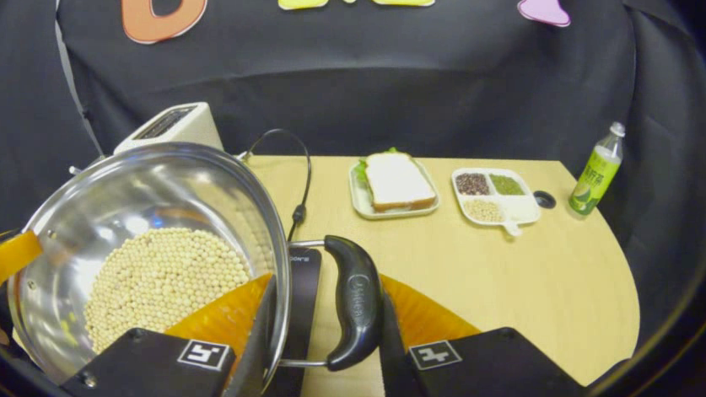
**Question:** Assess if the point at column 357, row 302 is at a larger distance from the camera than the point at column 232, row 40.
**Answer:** no

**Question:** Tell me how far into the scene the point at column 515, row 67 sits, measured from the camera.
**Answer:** around 535 millimetres

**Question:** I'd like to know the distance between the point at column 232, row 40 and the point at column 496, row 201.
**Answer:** around 692 millimetres

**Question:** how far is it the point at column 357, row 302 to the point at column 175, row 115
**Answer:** around 525 millimetres

